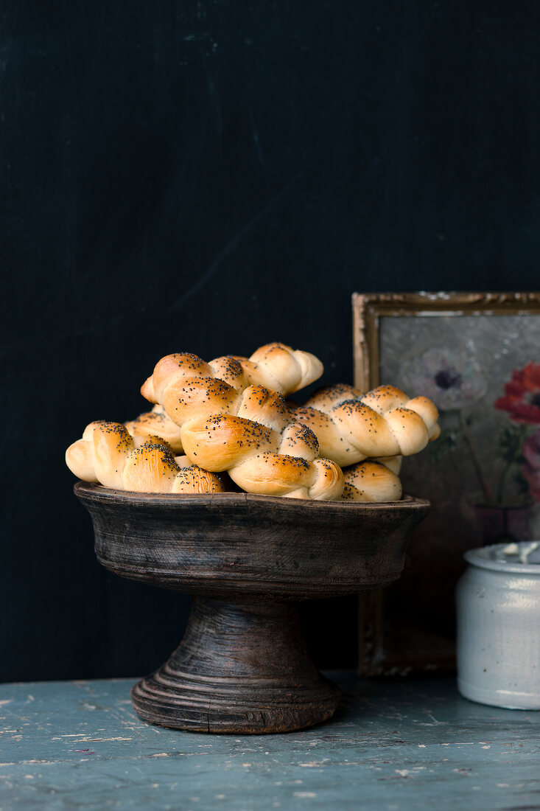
<question>Hey, how wide's the braided bread roll seen at <249, 439>?
a: 0.04 m
b: 0.07 m</question>
<answer>b</answer>
<question>What does the dark wooden bowl seen at <244, 593> measure across?
a: 0.26 m
b: 0.14 m</question>
<answer>a</answer>
<question>Next: overall length of the braided bread roll seen at <249, 439>.
a: 0.10 m
b: 0.15 m</question>
<answer>b</answer>
<question>The length of the wooden bowl rim seen at <233, 498> is what?
a: 0.26 m
b: 0.47 m
c: 0.14 m
d: 0.85 m</question>
<answer>a</answer>
<question>Can you tell how far the wooden bowl rim seen at <233, 498> is from the camera?
a: 1.97 m
b: 0.92 m</question>
<answer>b</answer>
